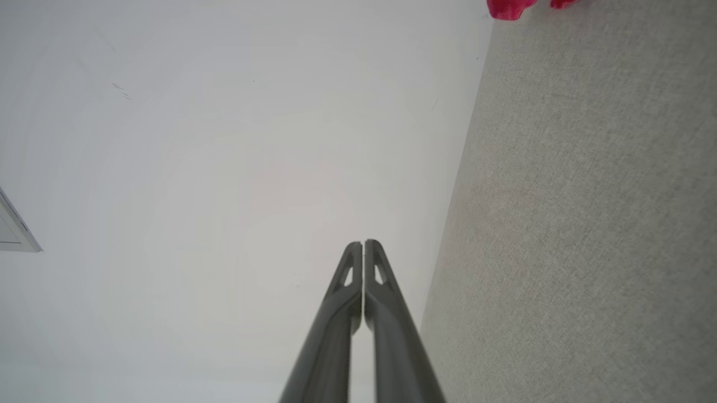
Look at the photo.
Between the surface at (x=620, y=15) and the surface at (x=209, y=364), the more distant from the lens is the surface at (x=209, y=364).
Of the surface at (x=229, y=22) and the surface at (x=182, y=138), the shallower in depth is the surface at (x=229, y=22).
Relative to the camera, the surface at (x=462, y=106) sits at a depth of 53.9 centimetres.
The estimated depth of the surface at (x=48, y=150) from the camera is 48.5 centimetres.
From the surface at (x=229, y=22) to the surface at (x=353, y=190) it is 34.8 centimetres.
